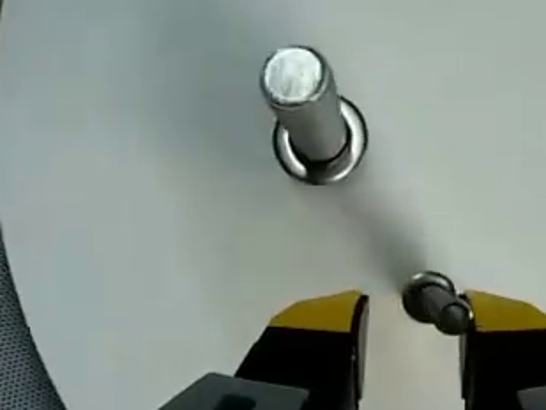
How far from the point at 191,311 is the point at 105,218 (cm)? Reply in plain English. The vector from the point at 105,218 to the point at 191,311 has a length of 6.4 cm.
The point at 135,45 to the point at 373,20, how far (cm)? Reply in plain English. The point at 135,45 and the point at 373,20 are 13.2 cm apart.
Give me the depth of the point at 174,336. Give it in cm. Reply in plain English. The range from the camera to the point at 174,336 is 16.2 cm.
